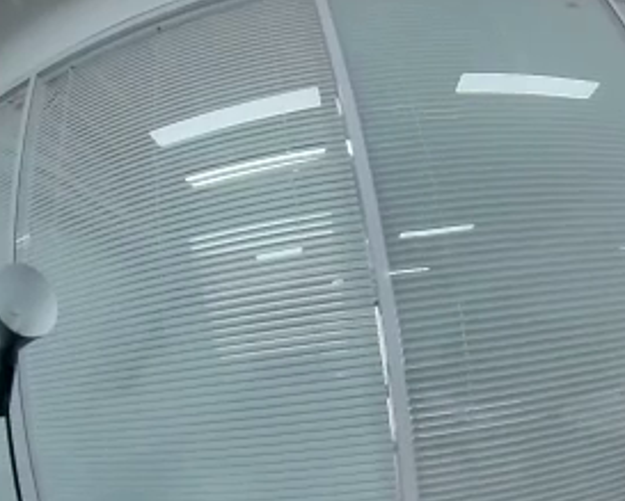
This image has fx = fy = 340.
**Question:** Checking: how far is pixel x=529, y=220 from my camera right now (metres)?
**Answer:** 0.754 metres.

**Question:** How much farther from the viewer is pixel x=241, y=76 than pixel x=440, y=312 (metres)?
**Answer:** 0.238 metres more distance.

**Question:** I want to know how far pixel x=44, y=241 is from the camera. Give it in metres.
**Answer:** Roughly 0.877 metres.

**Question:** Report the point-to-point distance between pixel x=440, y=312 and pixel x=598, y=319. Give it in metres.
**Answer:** I'd say 0.396 metres.

